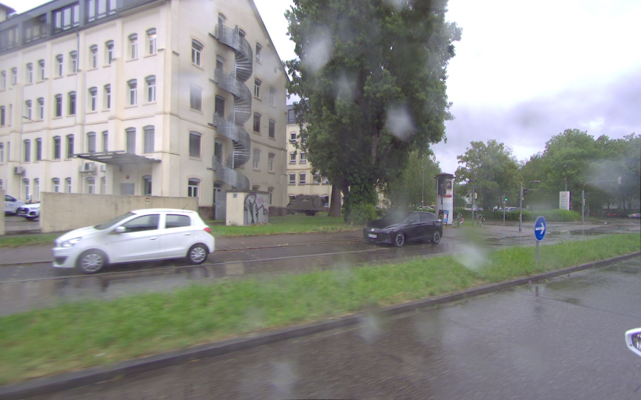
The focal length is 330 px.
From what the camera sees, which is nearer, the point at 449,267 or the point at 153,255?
the point at 449,267

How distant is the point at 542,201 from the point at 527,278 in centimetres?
203

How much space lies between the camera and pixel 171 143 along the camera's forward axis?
2479cm

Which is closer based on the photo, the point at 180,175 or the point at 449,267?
the point at 449,267

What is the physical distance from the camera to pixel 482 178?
140 ft

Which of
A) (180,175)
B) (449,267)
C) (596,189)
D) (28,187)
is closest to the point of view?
(449,267)

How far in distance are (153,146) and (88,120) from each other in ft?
28.8

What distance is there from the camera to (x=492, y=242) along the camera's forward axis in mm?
10220

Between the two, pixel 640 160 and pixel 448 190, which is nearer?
pixel 448 190

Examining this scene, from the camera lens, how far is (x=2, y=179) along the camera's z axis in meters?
34.0

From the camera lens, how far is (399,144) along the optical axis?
67.3 feet

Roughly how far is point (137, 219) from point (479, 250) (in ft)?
30.3

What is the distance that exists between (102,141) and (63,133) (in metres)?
5.22

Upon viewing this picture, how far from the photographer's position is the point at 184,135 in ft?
86.1

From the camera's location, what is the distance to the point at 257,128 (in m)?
35.9

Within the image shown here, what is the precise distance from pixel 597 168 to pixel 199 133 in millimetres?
61406

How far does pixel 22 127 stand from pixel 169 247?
36.2m

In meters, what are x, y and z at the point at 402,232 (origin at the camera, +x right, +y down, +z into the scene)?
(3.43, 1.25, 14.26)

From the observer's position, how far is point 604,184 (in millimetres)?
54796

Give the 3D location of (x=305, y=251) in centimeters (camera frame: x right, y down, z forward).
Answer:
(-60, 165, 1154)

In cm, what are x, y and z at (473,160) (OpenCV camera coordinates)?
(2051, -542, 4467)

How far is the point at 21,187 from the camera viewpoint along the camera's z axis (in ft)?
107

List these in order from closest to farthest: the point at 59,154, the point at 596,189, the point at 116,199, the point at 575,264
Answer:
the point at 575,264 → the point at 116,199 → the point at 59,154 → the point at 596,189
